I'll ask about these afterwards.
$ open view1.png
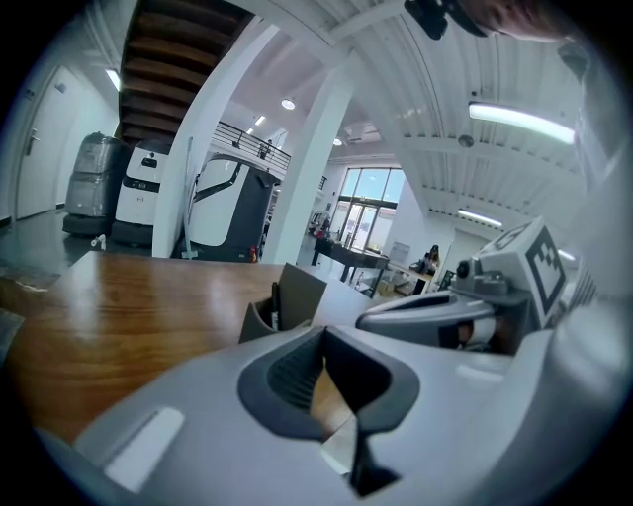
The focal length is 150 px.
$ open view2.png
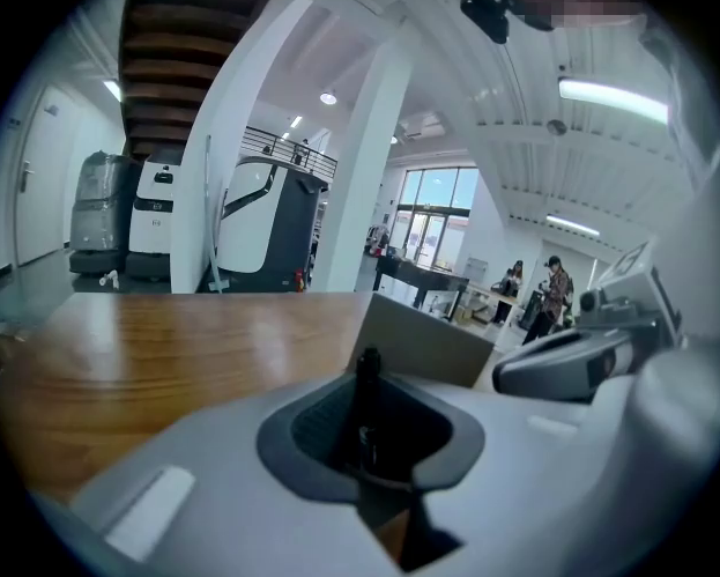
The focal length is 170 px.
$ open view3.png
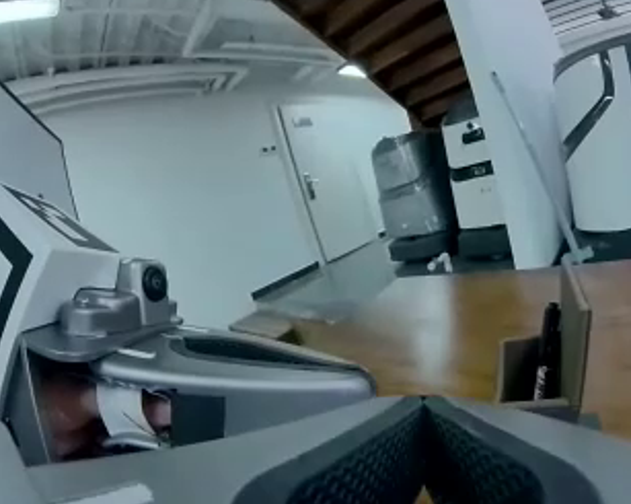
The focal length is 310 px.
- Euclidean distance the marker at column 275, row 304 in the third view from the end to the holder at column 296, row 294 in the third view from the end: 1.5 inches
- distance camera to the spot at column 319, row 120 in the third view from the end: 36.0 inches
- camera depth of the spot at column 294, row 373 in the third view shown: 4.8 inches
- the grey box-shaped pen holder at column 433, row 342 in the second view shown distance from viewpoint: 3.7 inches
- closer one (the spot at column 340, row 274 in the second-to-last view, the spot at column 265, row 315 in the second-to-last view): The spot at column 265, row 315 in the second-to-last view
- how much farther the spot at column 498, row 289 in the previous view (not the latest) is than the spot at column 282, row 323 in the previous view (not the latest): 83.0 inches
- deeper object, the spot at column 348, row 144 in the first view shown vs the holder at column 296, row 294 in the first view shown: The spot at column 348, row 144 in the first view shown
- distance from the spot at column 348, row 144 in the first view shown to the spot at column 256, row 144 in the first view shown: 171.2 inches
